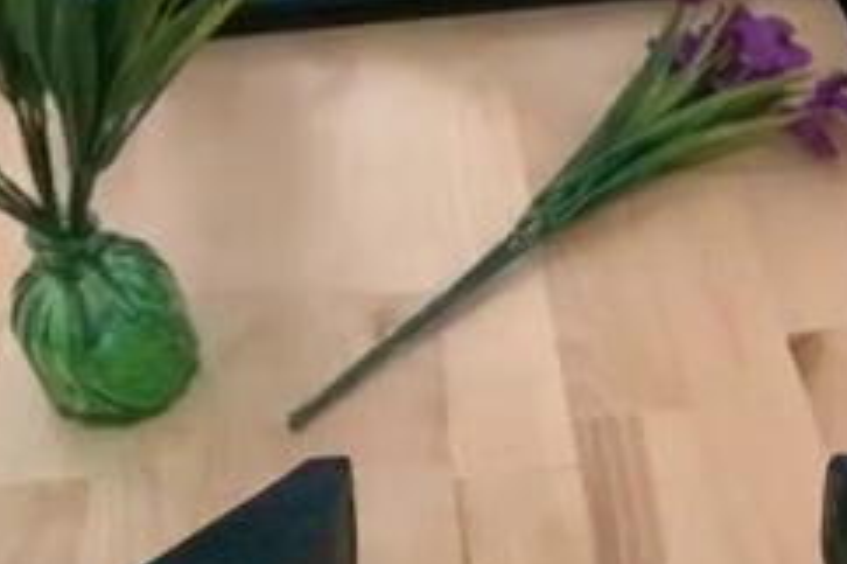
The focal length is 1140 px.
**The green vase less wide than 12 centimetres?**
Yes

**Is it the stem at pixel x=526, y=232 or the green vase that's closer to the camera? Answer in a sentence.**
The green vase is the nearer one.

